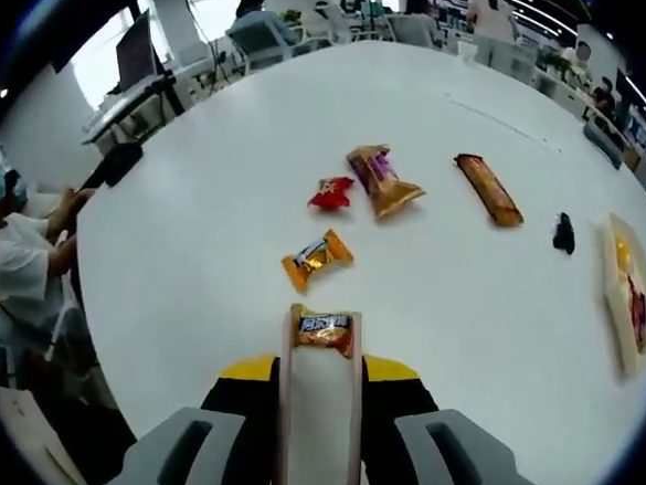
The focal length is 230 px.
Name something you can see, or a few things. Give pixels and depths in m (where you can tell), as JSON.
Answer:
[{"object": "orange candy", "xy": [324, 331], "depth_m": 0.126}, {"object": "tray", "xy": [625, 307]}]

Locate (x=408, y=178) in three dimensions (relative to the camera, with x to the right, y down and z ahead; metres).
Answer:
(0.076, -0.057, 0.194)

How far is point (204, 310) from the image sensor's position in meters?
0.147

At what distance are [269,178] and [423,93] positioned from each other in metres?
0.303

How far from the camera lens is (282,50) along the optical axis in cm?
129.9

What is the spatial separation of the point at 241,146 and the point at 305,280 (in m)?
0.204

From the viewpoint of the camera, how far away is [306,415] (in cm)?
10.5

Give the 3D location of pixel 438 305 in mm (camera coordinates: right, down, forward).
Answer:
(73, 39, 131)

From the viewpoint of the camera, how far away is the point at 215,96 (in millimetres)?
432

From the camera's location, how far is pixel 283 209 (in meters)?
0.190

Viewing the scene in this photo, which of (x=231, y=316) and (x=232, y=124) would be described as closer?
(x=231, y=316)

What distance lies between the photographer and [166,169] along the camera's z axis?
0.270 meters

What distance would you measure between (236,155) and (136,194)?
0.170 m

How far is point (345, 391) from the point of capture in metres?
0.111

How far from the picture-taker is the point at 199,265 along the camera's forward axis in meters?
0.169

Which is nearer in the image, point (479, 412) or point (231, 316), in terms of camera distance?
point (479, 412)

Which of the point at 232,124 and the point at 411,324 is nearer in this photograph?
the point at 411,324

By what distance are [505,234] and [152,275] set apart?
12.11 inches
